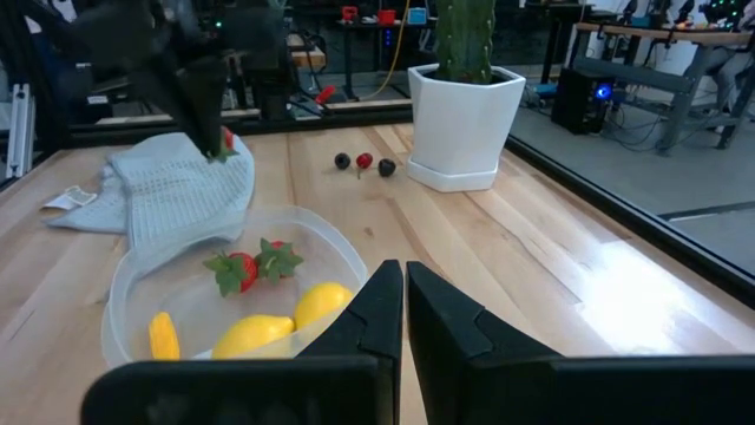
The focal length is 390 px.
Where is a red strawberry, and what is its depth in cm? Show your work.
Position in the image: (234, 267)
Edge pixels: (224, 254), (243, 292)
Size in the image = sqrt((243 - 224)^2 + (292 - 254)^2) = 42 px
Real size ≈ 3.4 cm
Depth = focal length * real size / size in the image = 390 * 3.4 / 42 = 31.6 cm
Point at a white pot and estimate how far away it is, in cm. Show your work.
Position in the image: (465, 112)
Edge pixels: (465, 190), (466, 84)
Size in the image = sqrt((466 - 465)^2 + (190 - 84)^2) = 106 px
Real size ≈ 12.6 cm
Depth = focal length * real size / size in the image = 390 * 12.6 / 106 = 46.4 cm
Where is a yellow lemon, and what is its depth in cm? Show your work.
Position in the image: (257, 329)
Edge pixels: (214, 348), (288, 317)
Size in the image = sqrt((288 - 214)^2 + (348 - 317)^2) = 80 px
Real size ≈ 4.5 cm
Depth = focal length * real size / size in the image = 390 * 4.5 / 80 = 21.9 cm
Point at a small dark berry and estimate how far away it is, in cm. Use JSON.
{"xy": [386, 165], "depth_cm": 50.9}
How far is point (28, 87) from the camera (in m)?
0.559
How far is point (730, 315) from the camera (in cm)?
29.3
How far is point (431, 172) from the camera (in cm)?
47.6
